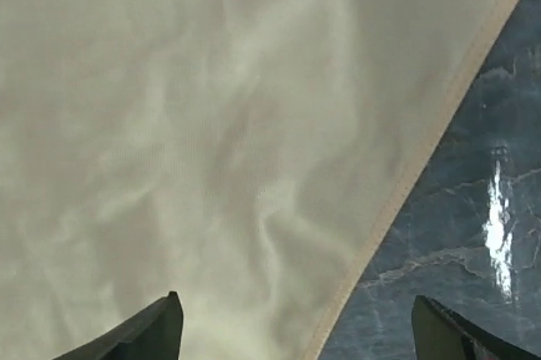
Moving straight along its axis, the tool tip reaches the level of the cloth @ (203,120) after 10.0 cm.
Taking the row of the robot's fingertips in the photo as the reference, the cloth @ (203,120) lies above it.
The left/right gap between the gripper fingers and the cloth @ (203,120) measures 4.1 cm to the left.
